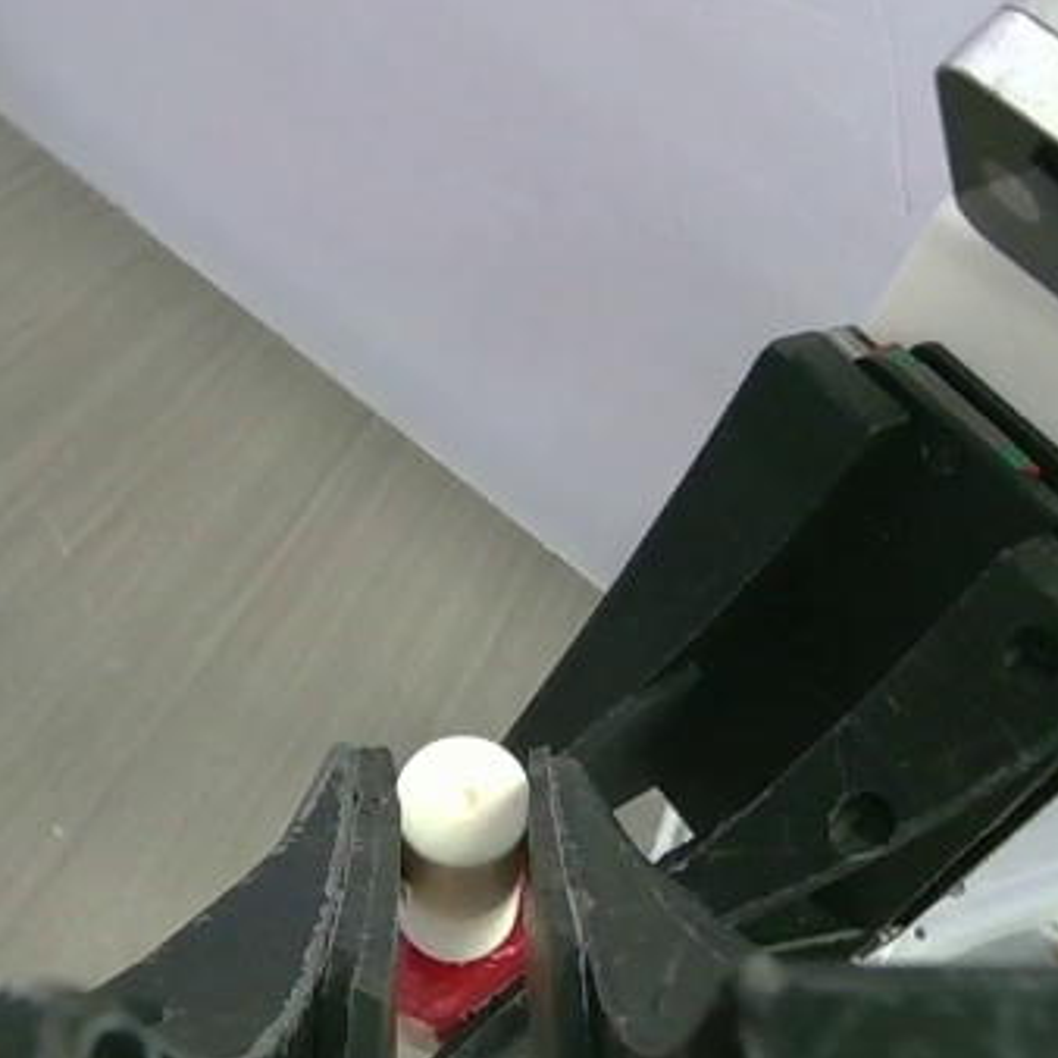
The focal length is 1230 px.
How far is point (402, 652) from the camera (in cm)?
73.1
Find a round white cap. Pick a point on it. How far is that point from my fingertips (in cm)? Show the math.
Where the fingertips would meet: at (463, 774), depth ≈ 14.9 cm
Round white cap: at (464, 790), depth ≈ 13.1 cm
Forward = object depth - fingertip depth = 13.1 - 14.9 = -1.8 cm
Right of the fingertips ≈ 0.1 cm
Down from the fingertips ≈ 0.0 cm
Distance = sqrt(forward^2 + right^2 + down^2) = sqrt((-1.8)^2 + 0.1^2 + 0.0^2) = 1.8 cm
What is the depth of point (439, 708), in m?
0.725
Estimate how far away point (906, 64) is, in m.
0.628
